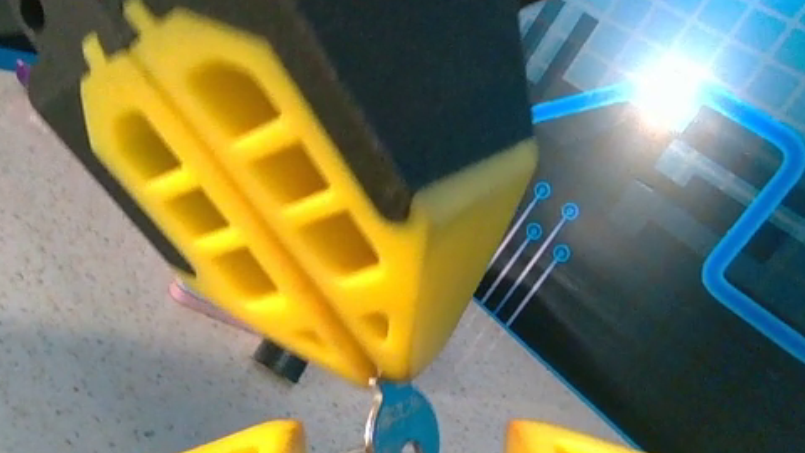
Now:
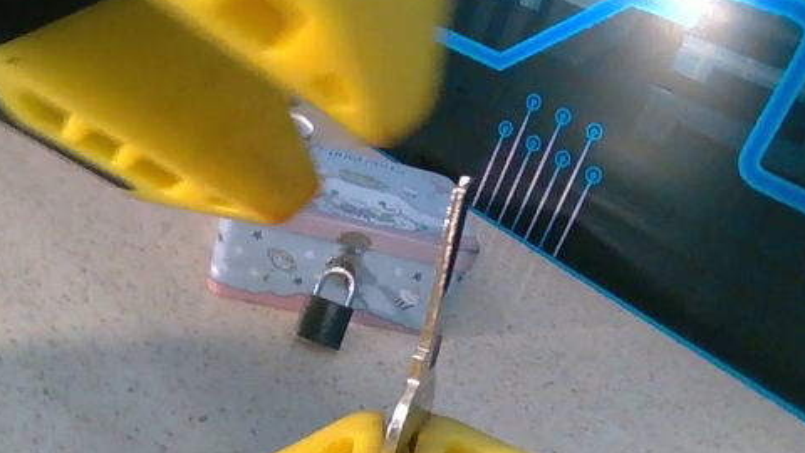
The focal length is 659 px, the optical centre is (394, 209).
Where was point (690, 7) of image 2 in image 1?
[681, 113]
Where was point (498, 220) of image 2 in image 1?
hidden
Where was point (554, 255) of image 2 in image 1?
[508, 324]
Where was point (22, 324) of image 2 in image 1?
out of view
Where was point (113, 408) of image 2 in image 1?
[54, 406]
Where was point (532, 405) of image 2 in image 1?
out of view
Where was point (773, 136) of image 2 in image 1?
[740, 250]
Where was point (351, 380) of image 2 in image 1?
[304, 417]
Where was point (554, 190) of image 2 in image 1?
[519, 260]
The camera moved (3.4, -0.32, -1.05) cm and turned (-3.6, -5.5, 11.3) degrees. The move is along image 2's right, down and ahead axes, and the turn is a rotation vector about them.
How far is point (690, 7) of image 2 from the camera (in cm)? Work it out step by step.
Same point in image 1: (681, 113)
Lens distortion: small
Corrected for the turn = (681, 113) rotated by (3.6, 5.5, -11.3) degrees = (734, 0)
Parallax in x = 734 - 690 = 44 px
Pixels from centre = 734 - 394 = 340 px
Depth = (focal length * move right - pixels from centre * move ahead) / parallax = (659 * 3.4 - 340 * (-1.05)) / 44 = (2240.6 - (-357)) / 44 = 2597.6 / 44 = 59.0 cm
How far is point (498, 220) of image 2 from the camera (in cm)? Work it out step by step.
Same point in image 1: hidden, so can't triangulate
Depth by eye ≈ 73.2 cm
